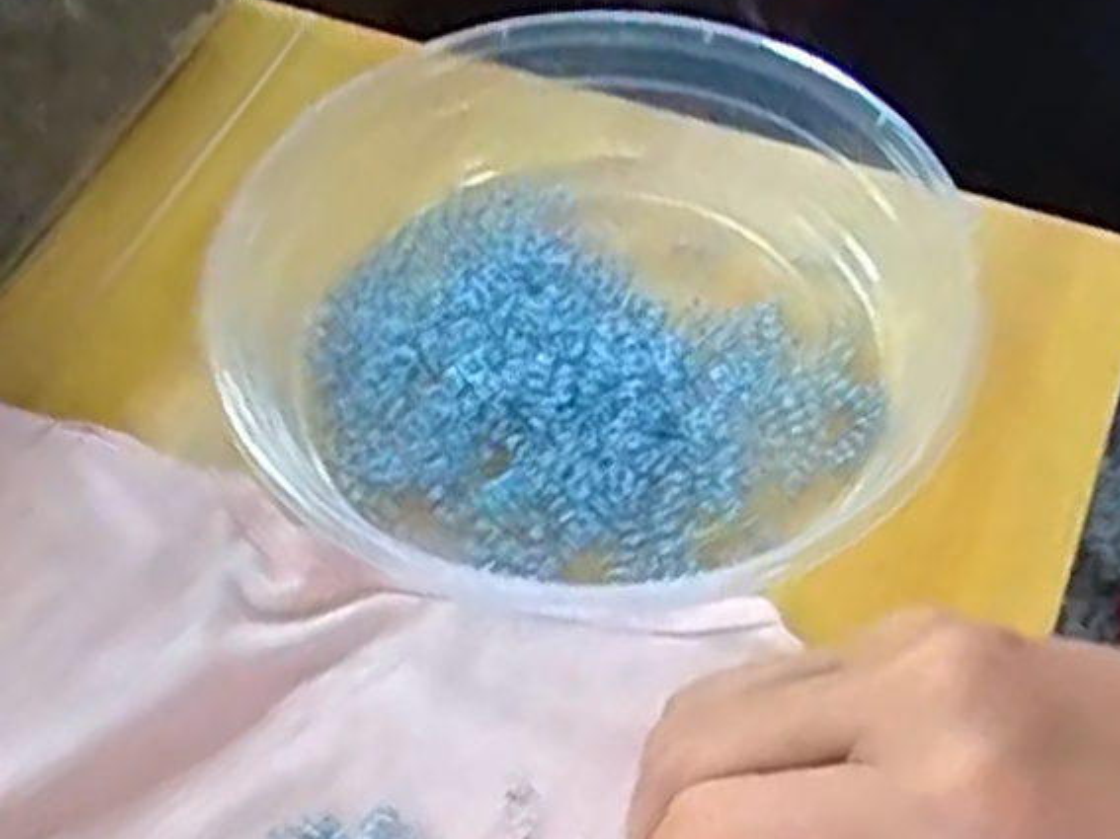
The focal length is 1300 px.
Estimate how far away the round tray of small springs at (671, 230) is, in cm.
37.3
